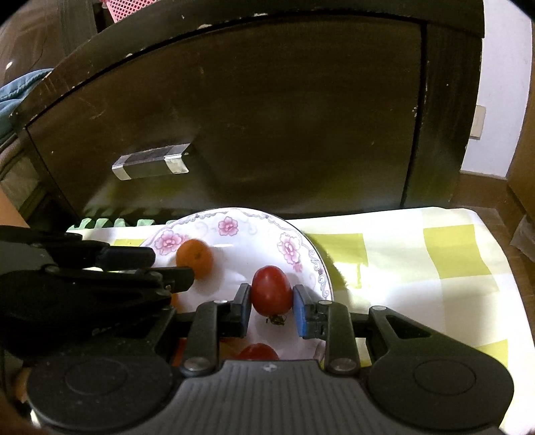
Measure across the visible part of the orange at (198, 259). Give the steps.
Real span ≈ 3.3 cm
Edge pixels: (179, 246), (211, 268)
Span in pixels = √((211 − 179)² + (268 − 246)²) = 39 px
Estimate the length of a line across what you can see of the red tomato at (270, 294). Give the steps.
Real span ≈ 3.0 cm
Edge pixels: (265, 266), (275, 315)
Span in pixels = √((275 − 265)² + (315 − 266)²) = 50 px
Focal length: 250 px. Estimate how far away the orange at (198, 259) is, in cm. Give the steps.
Depth = focal length × real span / span in pixels = 250 × 3.3 / 39 = 21.2 cm
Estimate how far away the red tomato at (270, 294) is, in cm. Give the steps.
Depth = focal length × real span / span in pixels = 250 × 3.0 / 50 = 15.0 cm
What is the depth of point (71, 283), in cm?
7.9
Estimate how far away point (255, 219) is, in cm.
21.1
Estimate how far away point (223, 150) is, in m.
0.200
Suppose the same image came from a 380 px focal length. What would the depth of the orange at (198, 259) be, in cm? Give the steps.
Depth = focal length × real span / span in pixels = 380 × 3.3 / 39 = 32.2 cm
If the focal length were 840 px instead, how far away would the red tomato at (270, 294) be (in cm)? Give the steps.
Depth = focal length × real span / span in pixels = 840 × 3.0 / 50 = 50.4 cm
